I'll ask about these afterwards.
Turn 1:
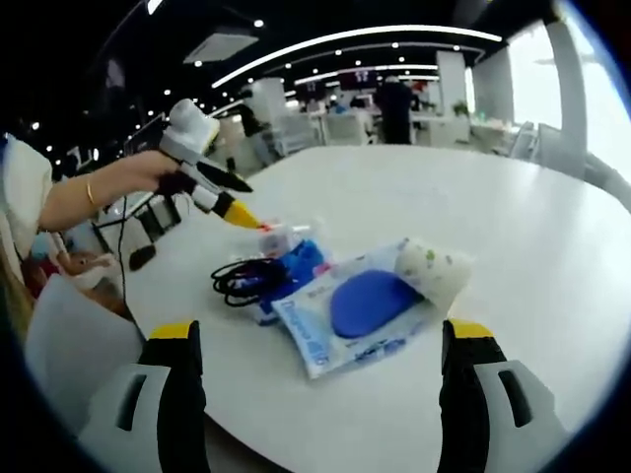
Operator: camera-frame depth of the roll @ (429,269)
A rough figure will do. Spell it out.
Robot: One hundred eighty-eight millimetres.
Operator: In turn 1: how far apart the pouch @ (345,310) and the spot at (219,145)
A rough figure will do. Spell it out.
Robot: Five thousand eighty-three millimetres.
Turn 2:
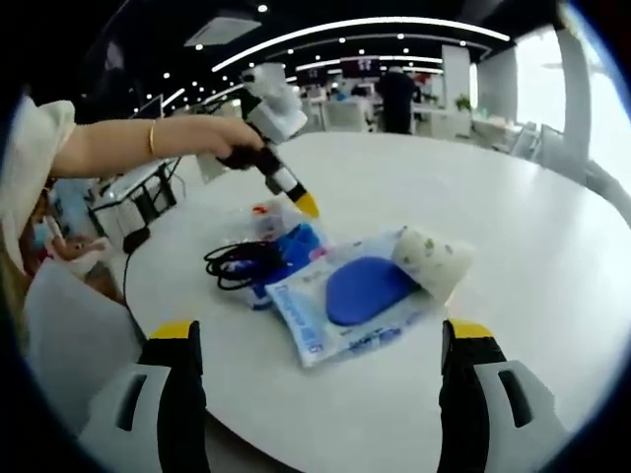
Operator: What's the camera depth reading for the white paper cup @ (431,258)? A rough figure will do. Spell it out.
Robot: One hundred eighty-four millimetres.
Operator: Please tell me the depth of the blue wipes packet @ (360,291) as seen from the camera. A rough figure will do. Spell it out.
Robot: Two hundred twenty-two millimetres.
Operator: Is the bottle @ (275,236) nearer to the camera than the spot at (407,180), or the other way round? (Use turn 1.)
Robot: The bottle @ (275,236).
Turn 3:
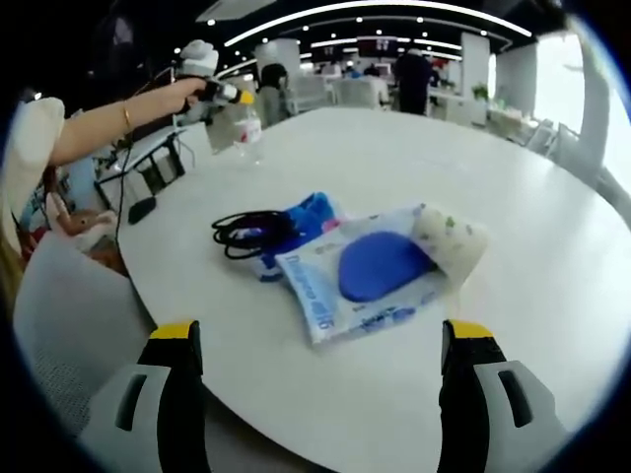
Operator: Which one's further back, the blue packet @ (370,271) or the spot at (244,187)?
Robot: The spot at (244,187).
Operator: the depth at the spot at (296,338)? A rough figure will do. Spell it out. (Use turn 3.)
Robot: One hundred seventy-eight millimetres.
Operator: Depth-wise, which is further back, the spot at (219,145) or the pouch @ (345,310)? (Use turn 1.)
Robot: The spot at (219,145).
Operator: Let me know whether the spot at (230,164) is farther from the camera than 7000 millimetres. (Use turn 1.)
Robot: No.
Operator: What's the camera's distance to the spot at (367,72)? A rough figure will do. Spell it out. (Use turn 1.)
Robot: Two thousand three hundred fifty-one millimetres.
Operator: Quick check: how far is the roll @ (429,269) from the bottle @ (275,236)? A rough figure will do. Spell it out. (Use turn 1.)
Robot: Two hundred thirty millimetres.
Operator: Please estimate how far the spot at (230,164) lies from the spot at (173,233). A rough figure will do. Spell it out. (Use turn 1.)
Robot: Four thousand four hundred seventy-nine millimetres.
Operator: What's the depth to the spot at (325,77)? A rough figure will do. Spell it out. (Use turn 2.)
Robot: Two thousand seven hundred thirty-five millimetres.
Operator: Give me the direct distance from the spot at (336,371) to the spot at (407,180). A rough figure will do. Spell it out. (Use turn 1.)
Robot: Five hundred thirteen millimetres.
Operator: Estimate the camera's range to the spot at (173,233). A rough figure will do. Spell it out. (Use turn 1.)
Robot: Five hundred twenty-one millimetres.
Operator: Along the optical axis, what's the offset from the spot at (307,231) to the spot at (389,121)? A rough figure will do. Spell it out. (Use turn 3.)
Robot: Four hundred sixty-three millimetres.
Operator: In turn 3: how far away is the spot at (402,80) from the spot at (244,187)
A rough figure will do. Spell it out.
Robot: Two thousand five hundred thirty-one millimetres.
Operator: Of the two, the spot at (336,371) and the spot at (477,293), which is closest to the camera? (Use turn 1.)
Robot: The spot at (336,371).
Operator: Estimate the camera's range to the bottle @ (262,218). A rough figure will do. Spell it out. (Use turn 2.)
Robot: Three hundred fifteen millimetres.
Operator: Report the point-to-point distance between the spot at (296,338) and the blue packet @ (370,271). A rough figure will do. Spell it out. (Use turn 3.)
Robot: One hundred millimetres.
